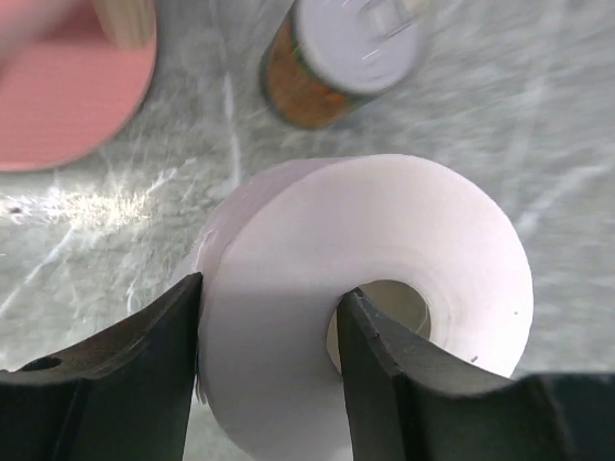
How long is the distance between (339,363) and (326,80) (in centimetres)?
15.0

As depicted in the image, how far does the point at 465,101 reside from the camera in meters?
0.372

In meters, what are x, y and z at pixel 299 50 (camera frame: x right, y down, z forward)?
(-0.004, -0.093, 0.224)

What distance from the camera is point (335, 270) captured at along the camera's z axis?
12.9cm

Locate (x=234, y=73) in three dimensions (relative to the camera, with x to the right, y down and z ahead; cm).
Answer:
(-5.3, -11.5, 31.4)

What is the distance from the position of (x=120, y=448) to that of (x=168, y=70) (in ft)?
0.926

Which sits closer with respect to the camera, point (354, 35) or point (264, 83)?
point (354, 35)

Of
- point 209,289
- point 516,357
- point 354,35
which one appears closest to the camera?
point 209,289

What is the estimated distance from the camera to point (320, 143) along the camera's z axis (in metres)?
0.335

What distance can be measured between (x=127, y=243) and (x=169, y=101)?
0.105 meters

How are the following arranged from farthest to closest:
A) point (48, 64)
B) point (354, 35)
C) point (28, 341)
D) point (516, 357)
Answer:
point (28, 341) → point (48, 64) → point (354, 35) → point (516, 357)

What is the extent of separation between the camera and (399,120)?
35.5cm

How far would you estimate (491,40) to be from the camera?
14.87 inches

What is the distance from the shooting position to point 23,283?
27.8 centimetres

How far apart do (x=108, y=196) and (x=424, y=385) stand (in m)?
0.281

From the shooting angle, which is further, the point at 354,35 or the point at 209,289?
the point at 354,35

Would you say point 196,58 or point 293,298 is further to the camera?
point 196,58

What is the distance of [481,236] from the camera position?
13.8 centimetres

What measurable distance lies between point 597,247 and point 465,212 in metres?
0.367

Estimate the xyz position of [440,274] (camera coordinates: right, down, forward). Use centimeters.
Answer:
(4.2, 1.4, 13.7)

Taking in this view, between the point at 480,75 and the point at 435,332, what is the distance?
30.7 cm

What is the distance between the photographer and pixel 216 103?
1.020 feet

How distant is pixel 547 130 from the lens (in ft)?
1.308
